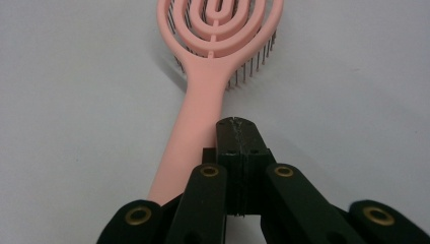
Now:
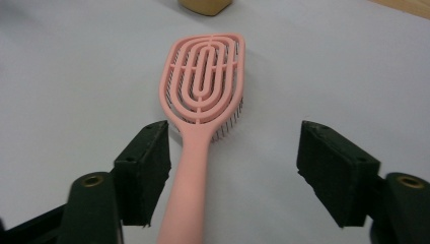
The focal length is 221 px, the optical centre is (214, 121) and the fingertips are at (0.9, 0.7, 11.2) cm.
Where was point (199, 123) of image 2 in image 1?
[212, 57]
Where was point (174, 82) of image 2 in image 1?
[180, 1]
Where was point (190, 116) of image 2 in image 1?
[200, 46]
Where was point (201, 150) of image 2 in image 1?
[213, 93]
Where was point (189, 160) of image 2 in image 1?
[194, 104]
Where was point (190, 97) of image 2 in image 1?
[201, 19]
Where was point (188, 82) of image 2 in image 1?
[199, 1]
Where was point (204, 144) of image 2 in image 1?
[218, 85]
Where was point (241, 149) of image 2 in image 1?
[265, 103]
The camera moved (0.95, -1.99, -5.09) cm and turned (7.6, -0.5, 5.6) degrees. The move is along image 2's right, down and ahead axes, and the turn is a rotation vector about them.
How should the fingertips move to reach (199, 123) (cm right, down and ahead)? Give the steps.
Same point in image 1: (212, 57)
Lens distortion: small
With the camera's turn undone = (212, 57) rotated by (-7.6, 0.5, -5.6) degrees = (209, 88)
Parallax in y = 88 - 123 = -35 px
Pixels from centre = 88 - 121 = -33 px
Depth = (focal length · move down - pixels from centre · move ahead) / parallax = (221 · (-1.99) - (-33) · (-5.09)) / (-35) = (-439.79 - 167.97) / (-35) = -607.76 / (-35) = 17.4 cm
Right of the camera = (x - centre x) · depth / focal length = (199 - 214) · 17.4 / 221 = -1.2 cm
Down from the camera = (y - centre y) · depth / focal length = (123 - 121) · 17.4 / 221 = 0.2 cm
From the fingertips = (right, down, depth) - fingertips = (-1.2, 0.2, 17.4) - (0.9, 0.7, 11.2) = (-2.1, -0.5, 6.2) cm
Is that point where the fingertips would close? no
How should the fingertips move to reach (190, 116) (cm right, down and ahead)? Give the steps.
Same point in image 1: (200, 46)
Lens distortion: small
With the camera's turn undone = (200, 46) rotated by (-7.6, 0.5, -5.6) degrees = (197, 79)
Parallax in y = 79 - 116 = -37 px
Pixels from centre = 79 - 121 = -42 px
Depth = (focal length · move down - pixels from centre · move ahead) / parallax = (221 · (-1.99) - (-42) · (-5.09)) / (-37) = (-439.79 - 213.78) / (-37) = -653.57 / (-37) = 17.7 cm
Right of the camera = (x - centre x) · depth / focal length = (190 - 214) · 17.7 / 221 = -1.9 cm
Down from the camera = (y - centre y) · depth / focal length = (116 - 121) · 17.7 / 221 = -0.4 cm
From the fingertips = (right, down, depth) - fingertips = (-1.9, -0.4, 17.7) - (0.9, 0.7, 11.2) = (-2.8, -1.1, 6.5) cm
Is that point where the fingertips would close? no
